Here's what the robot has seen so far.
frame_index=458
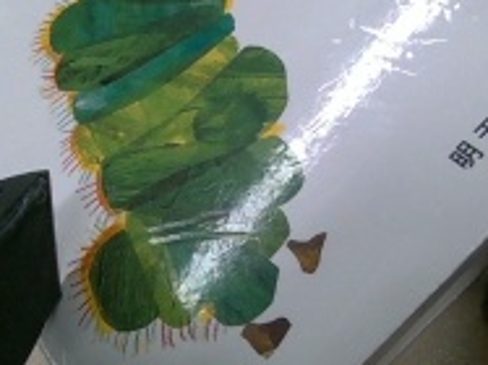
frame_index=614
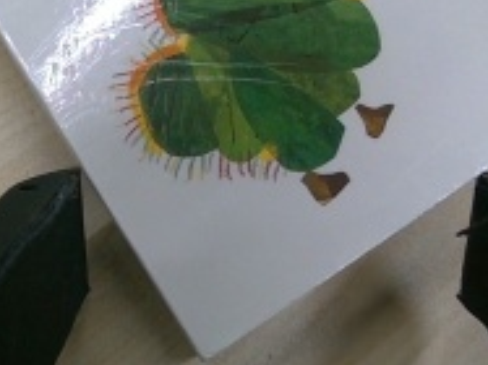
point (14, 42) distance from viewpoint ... 10 centimeters
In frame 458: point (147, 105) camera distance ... 10 centimeters
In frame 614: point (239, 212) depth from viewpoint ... 10 centimeters
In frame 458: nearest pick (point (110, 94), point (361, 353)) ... point (361, 353)
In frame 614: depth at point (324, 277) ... 10 centimeters
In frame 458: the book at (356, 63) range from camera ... 9 centimeters
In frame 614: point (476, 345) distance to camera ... 11 centimeters
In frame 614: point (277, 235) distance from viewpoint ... 10 centimeters
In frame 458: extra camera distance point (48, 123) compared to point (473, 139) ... 3 centimeters
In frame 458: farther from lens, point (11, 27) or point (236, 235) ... point (11, 27)
